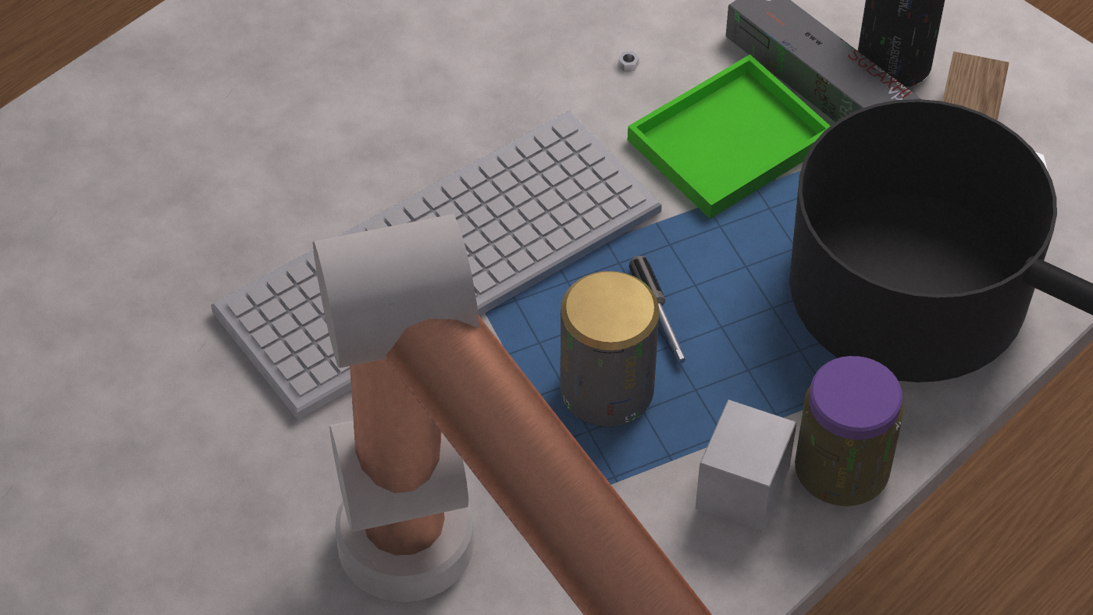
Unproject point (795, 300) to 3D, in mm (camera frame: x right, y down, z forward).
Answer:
(201, -5, 1839)

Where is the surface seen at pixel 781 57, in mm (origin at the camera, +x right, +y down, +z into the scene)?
(204, -217, 1973)

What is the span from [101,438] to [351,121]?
0.373m

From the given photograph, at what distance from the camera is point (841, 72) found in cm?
194.3

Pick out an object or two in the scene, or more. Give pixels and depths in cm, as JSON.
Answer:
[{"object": "screwdriver", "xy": [649, 278], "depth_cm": 184.1}, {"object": "pot", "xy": [923, 235], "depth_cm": 188.3}]

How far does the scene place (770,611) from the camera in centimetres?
167.5

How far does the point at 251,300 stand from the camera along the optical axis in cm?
183.0

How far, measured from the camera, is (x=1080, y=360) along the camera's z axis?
105.59 inches

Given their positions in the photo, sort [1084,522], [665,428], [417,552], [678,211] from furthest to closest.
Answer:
[1084,522]
[678,211]
[665,428]
[417,552]

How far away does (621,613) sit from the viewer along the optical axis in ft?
4.328

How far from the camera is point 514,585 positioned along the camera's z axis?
5.540 feet

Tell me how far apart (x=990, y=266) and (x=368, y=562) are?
1.894 feet

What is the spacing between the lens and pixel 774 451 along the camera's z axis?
1.684 metres

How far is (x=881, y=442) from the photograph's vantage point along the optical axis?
1662 mm

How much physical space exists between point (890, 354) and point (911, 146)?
19.4 centimetres

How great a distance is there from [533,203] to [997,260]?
384 mm

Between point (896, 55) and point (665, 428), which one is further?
point (896, 55)
